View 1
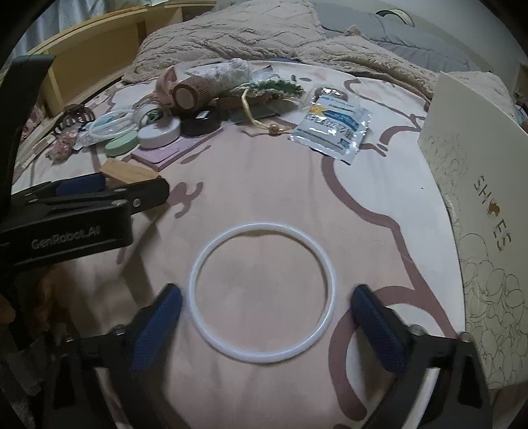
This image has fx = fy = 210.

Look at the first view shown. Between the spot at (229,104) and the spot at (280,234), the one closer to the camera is the spot at (280,234).
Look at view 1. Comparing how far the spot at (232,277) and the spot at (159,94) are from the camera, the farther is the spot at (159,94).
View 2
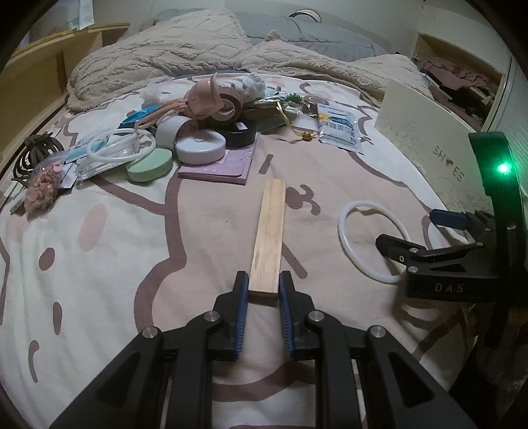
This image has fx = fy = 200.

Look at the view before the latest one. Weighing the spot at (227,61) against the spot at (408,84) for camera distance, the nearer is the spot at (408,84).
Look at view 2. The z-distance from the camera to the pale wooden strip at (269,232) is 0.136 meters.
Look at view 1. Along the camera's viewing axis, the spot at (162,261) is 0.117 meters out.
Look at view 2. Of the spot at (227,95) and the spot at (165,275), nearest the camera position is the spot at (165,275).
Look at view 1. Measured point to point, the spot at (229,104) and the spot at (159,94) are 0.085 meters apart.
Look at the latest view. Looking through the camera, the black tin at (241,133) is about 0.200 meters away.
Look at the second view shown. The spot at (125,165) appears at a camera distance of 0.169 meters.
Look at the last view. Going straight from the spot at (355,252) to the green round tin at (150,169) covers 0.185 meters.
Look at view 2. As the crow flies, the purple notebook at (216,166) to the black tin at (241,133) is 0.052 meters.
